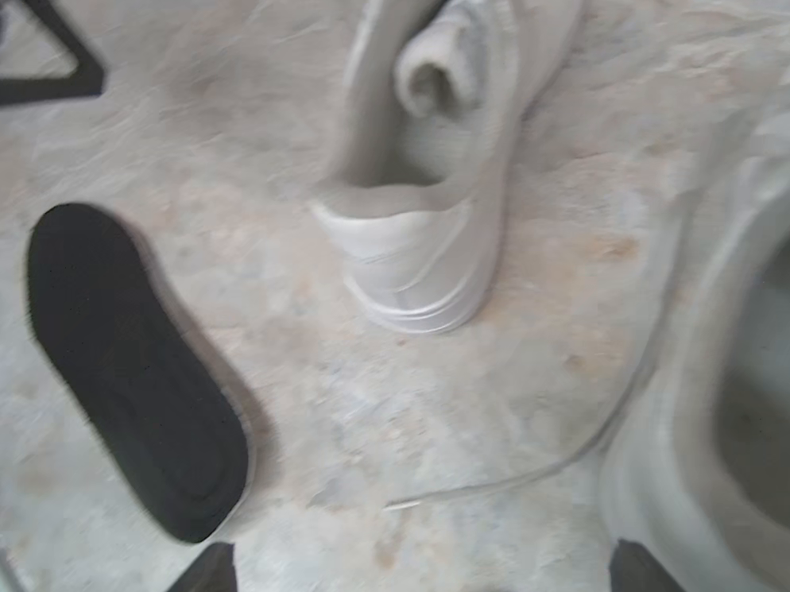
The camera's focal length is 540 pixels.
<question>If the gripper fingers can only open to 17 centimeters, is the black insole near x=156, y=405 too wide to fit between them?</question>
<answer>No</answer>
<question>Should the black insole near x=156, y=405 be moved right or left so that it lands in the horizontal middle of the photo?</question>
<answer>Right</answer>
